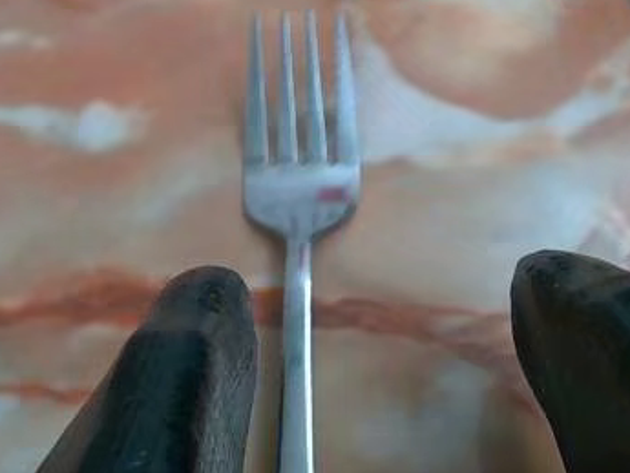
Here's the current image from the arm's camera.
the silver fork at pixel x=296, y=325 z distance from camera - 12.3 centimetres
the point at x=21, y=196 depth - 15.6 centimetres
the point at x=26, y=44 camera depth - 19.2 centimetres
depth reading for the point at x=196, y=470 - 6.6 centimetres
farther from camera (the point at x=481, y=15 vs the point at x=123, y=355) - the point at x=481, y=15
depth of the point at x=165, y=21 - 19.4 centimetres
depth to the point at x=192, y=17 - 19.4 centimetres
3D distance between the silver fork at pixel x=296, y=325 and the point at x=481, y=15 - 10.5 centimetres
